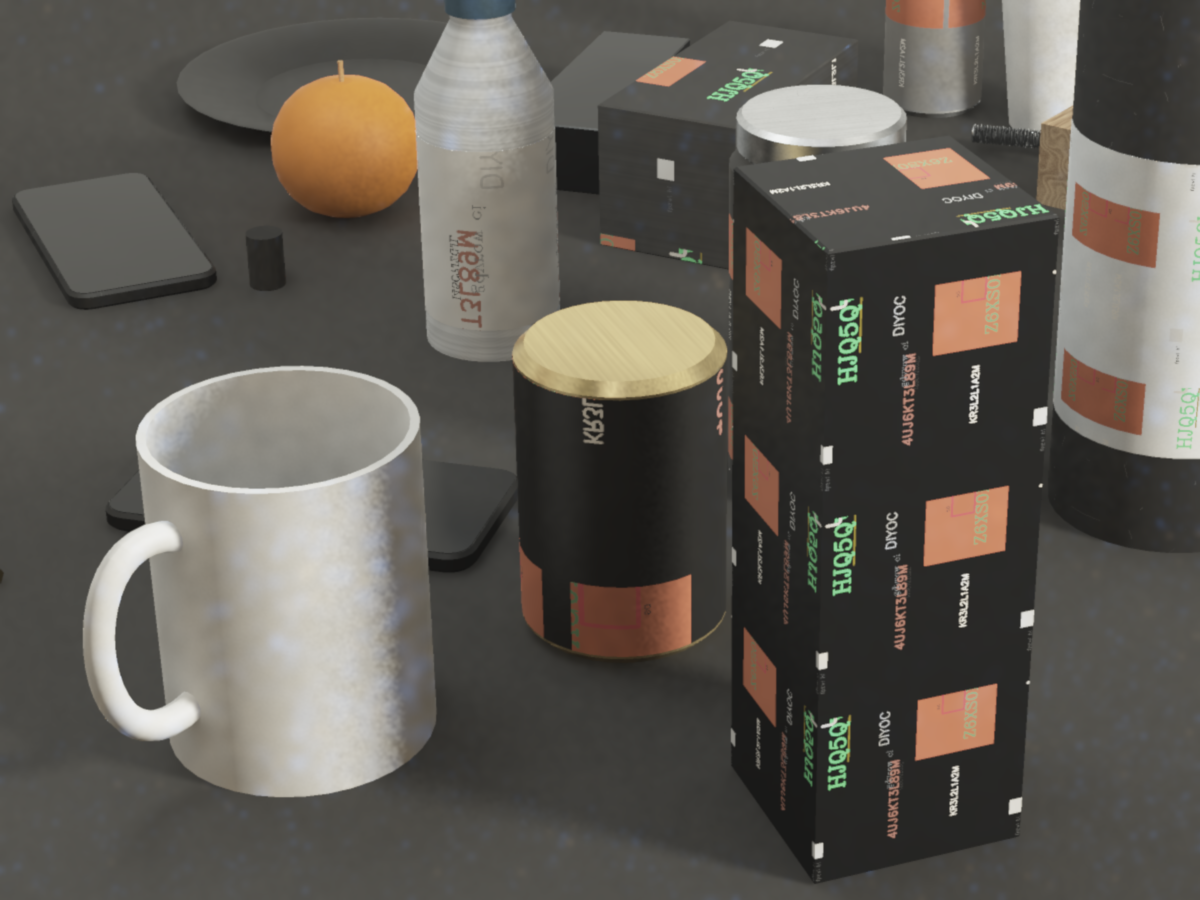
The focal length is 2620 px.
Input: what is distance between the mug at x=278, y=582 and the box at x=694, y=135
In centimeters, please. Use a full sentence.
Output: The mug at x=278, y=582 and the box at x=694, y=135 sit about 45.7 cm from each other.
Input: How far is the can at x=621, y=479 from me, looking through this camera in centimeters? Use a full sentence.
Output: The scene depth at the can at x=621, y=479 is 88.6 cm.
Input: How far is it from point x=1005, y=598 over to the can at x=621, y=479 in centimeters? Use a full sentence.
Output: distance from point x=1005, y=598 to the can at x=621, y=479 is roughly 15.7 cm
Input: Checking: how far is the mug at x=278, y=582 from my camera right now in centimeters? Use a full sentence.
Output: From the lens, the mug at x=278, y=582 is about 81.8 cm away.
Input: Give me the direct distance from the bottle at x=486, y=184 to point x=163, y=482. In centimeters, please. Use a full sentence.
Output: The distance separating the bottle at x=486, y=184 and point x=163, y=482 is roughly 32.8 cm.
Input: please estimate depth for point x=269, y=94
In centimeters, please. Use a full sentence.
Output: Relative to the camera, point x=269, y=94 sits at a depth of 145.1 cm.
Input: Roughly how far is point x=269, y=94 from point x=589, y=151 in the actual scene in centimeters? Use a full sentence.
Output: The distance of point x=269, y=94 from point x=589, y=151 is about 23.2 cm.
